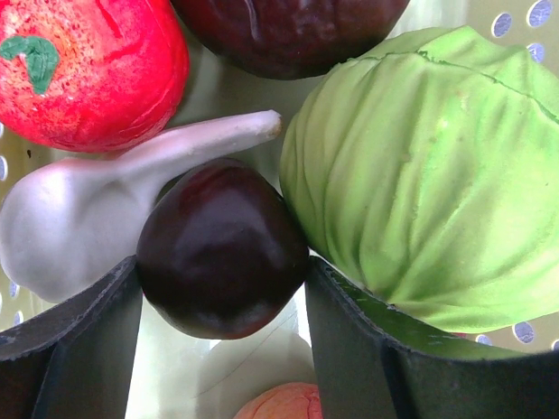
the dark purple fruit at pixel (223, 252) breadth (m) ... 0.056
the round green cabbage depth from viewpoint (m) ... 0.087
